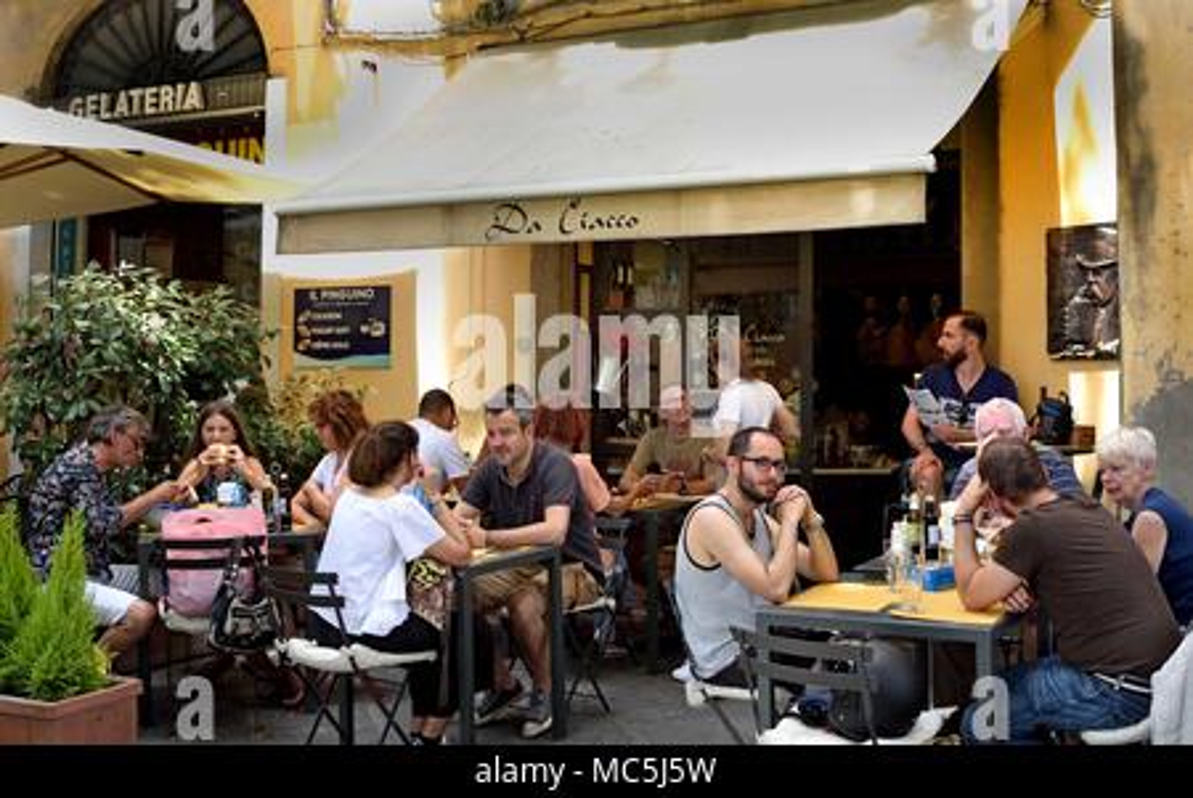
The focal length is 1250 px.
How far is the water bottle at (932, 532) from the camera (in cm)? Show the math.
Edges: (930, 496), (932, 560)
Actual size ≈ 27.8 cm
Size in the image = √((932 − 930)² + (560 − 496)²) = 64 px
Distance from the camera = focal length × actual size / size in the image = 1250 × 27.8 / 64 = 543.0 cm
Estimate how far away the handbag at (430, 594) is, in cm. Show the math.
Edges: (435, 561), (435, 627)
Actual size ≈ 26.3 cm
Size in the image = 627 − 561 = 66 px
Distance from the camera = focal length × actual size / size in the image = 1250 × 26.3 / 66 = 498.1 cm
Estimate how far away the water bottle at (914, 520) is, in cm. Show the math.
Edges: (912, 492), (915, 555)
Actual size ≈ 25.7 cm
Size in the image = √((915 − 912)² + (555 − 492)²) = 63 px
Distance from the camera = focal length × actual size / size in the image = 1250 × 25.7 / 63 = 509.9 cm
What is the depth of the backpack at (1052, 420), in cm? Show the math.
Edges: (1046, 387), (1046, 445)
Actual size ≈ 33.3 cm
Size in the image = 445 − 387 = 58 px
Distance from the camera = focal length × actual size / size in the image = 1250 × 33.3 / 58 = 717.7 cm
